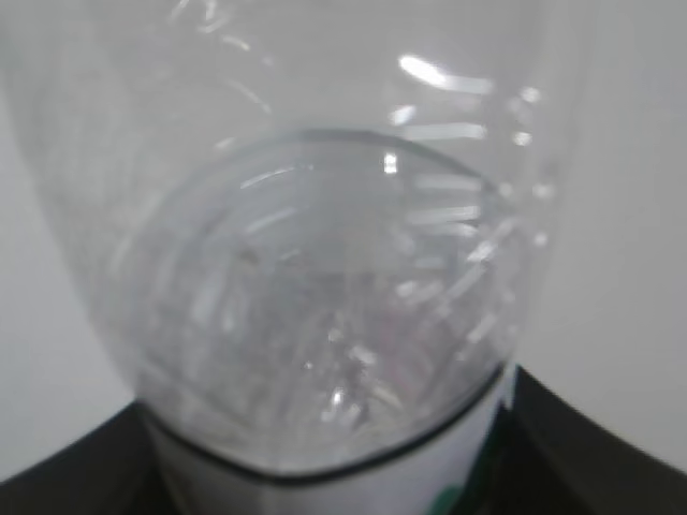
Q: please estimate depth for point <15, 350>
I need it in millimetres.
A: Maybe 302 millimetres.
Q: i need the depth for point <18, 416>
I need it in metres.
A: Depth: 0.294 metres.
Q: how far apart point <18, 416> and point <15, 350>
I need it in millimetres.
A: Best guess: 37 millimetres.
